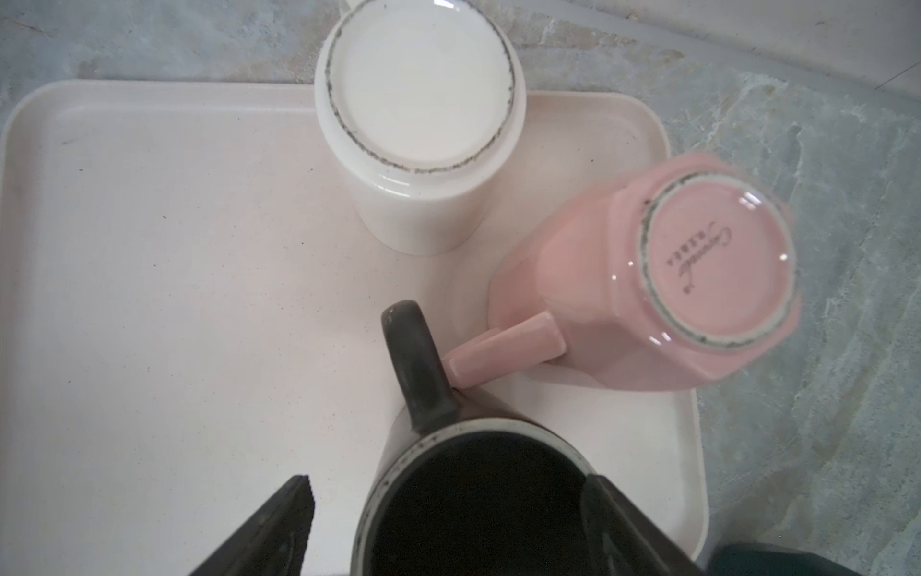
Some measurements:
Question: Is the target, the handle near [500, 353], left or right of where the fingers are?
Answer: right

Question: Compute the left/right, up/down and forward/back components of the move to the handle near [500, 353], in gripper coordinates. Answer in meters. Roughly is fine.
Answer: 0.02 to the right, 0.02 up and 0.04 forward

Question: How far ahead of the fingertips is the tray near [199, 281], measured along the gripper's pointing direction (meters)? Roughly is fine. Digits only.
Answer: 0.12

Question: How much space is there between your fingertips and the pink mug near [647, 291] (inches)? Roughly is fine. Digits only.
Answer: 3

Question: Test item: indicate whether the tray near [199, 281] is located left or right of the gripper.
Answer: left

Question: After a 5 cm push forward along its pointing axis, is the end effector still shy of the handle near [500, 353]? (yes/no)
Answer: No.

